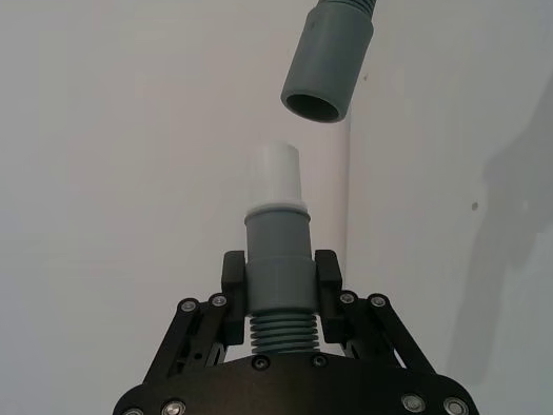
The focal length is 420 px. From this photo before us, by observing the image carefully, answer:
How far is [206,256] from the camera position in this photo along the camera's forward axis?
0.451m

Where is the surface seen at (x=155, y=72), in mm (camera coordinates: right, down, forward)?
(-145, -162, 495)

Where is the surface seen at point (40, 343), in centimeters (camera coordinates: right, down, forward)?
(-23.4, 13.5, 40.0)

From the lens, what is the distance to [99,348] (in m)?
0.399

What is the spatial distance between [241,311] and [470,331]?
20.3 cm

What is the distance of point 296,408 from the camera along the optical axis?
0.337 ft

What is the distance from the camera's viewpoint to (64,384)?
389 millimetres

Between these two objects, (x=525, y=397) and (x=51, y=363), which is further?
(x=51, y=363)

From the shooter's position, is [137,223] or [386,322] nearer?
[386,322]

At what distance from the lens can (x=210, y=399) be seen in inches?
4.14

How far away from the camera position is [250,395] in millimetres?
106

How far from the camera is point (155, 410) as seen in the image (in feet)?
0.339

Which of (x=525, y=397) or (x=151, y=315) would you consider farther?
(x=151, y=315)

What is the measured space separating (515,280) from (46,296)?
0.417 m

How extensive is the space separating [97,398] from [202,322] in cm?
32.0

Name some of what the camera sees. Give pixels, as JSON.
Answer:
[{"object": "collar", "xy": [328, 62]}]

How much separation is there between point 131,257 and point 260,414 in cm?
36.2

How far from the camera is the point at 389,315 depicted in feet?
0.470
